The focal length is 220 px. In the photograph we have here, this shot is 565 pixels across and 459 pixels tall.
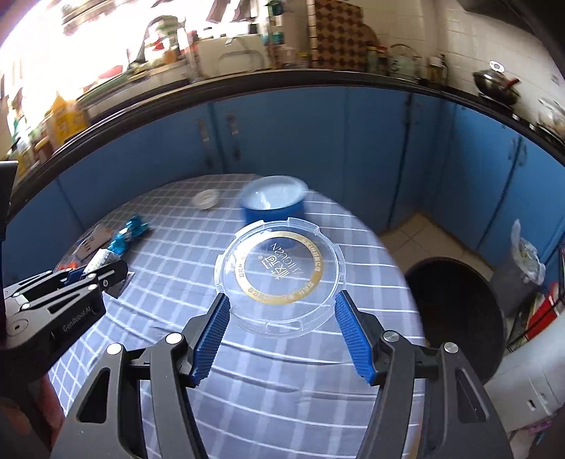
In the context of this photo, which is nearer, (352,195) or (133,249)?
(133,249)

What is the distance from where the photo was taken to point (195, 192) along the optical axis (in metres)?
0.353

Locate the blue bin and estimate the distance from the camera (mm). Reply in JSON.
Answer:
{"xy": [272, 199], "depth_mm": 219}

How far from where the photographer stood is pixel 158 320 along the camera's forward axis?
0.180 meters

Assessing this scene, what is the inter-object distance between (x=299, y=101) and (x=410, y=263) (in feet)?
2.868

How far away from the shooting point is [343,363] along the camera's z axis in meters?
0.143

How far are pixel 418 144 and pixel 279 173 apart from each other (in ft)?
2.346

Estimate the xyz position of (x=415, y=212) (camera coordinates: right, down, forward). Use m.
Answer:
(0.805, -0.172, 1.136)

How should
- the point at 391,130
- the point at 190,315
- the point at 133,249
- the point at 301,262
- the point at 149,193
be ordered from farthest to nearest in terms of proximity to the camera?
the point at 391,130
the point at 149,193
the point at 133,249
the point at 190,315
the point at 301,262

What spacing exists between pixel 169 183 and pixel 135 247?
20.0 centimetres

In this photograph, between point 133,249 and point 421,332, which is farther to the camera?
point 133,249

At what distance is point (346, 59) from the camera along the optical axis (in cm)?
74.7

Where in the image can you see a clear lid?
[279, 277]

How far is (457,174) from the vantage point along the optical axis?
818mm

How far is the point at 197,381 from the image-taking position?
60mm

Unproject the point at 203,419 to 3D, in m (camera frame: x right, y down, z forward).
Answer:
(-0.059, 0.136, 0.114)

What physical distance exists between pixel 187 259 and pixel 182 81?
2.728 ft

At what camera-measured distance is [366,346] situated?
0.070m

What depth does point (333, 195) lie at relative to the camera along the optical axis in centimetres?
69.4
